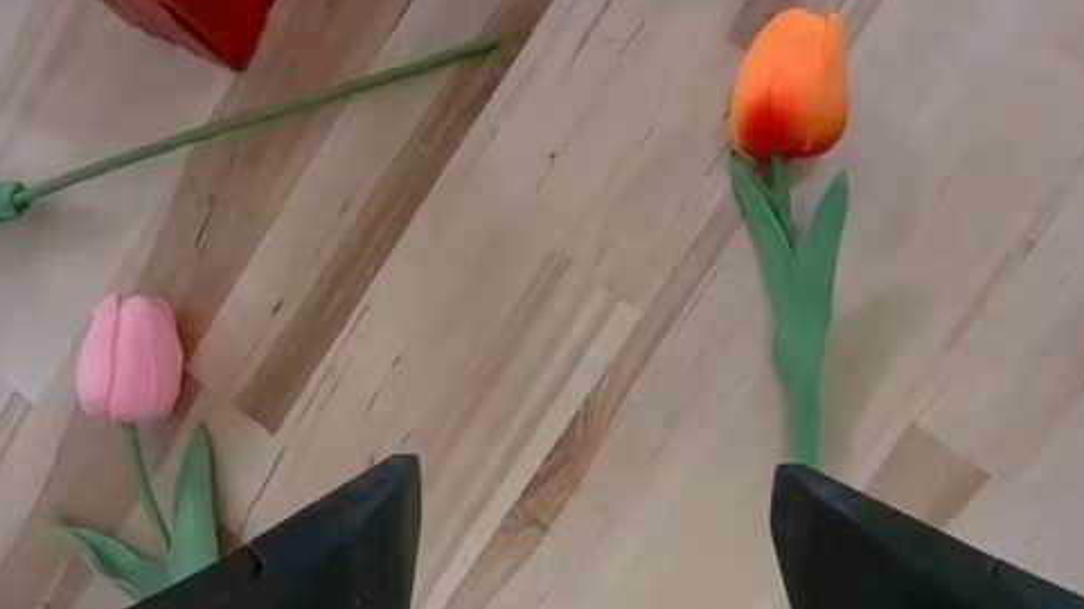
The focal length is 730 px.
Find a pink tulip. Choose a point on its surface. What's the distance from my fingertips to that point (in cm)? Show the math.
Where the fingertips would meet: at (608, 499), depth ≈ 11.0 cm
Pink tulip: at (134, 357), depth ≈ 25.1 cm
Ahead = object depth - fingertip depth = 25.1 - 11.0 = 14.1 cm
Right of the fingertips ≈ -15.1 cm
Down from the fingertips ≈ -2.4 cm
Straight-line distance = sqrt(ahead^2 + right^2 + down^2) = sqrt(14.1^2 + (-15.1)^2 + (-2.4)^2) = 20.8 cm
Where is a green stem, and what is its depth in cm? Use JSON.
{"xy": [469, 50], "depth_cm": 26.2}
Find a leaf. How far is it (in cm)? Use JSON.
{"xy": [138, 576], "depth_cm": 27.7}
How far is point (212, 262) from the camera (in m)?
0.276
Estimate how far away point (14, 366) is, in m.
0.287
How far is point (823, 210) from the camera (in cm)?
22.4
